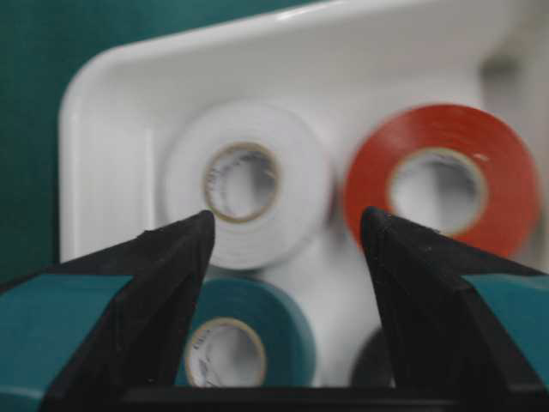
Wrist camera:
Q: distance from camera to the surface at (292, 302)?
Options: 36.6 cm | 23.8 cm
A: 23.8 cm
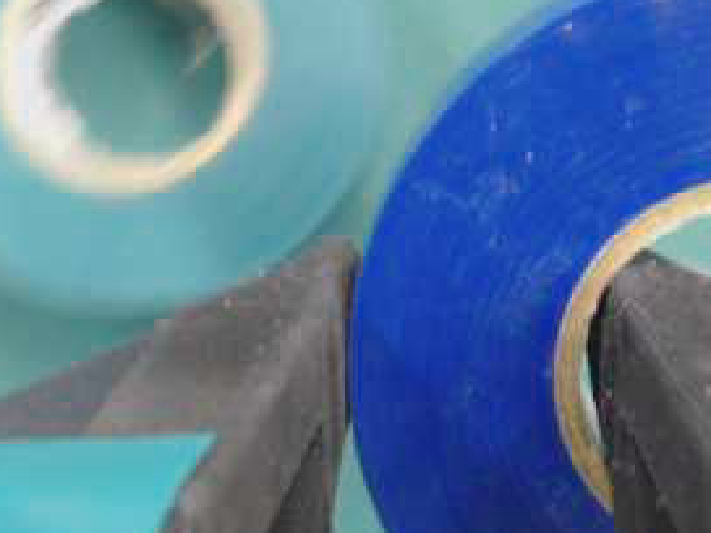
Q: distance from camera to the surface at (367, 202)?
Options: 5.8 cm | 12.1 cm | 25.2 cm
A: 25.2 cm
